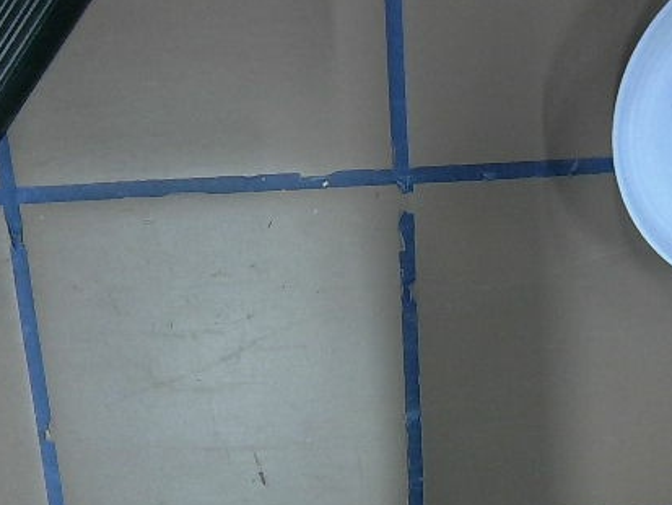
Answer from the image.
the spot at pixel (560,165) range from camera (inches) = 18.2
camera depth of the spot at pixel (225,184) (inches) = 18.4
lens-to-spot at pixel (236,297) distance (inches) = 18.8
